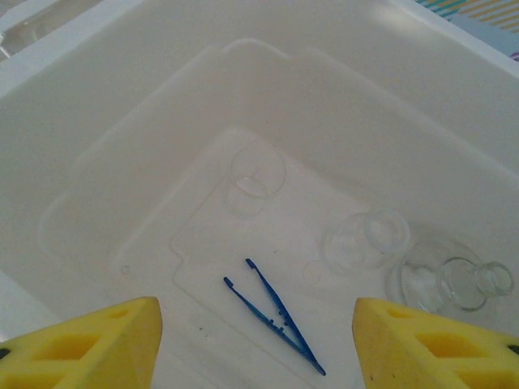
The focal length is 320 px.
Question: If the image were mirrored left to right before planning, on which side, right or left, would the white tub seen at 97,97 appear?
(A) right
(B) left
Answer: A

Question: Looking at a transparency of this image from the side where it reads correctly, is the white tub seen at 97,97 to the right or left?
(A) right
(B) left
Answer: B

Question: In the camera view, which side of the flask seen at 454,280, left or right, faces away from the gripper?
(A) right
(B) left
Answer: A

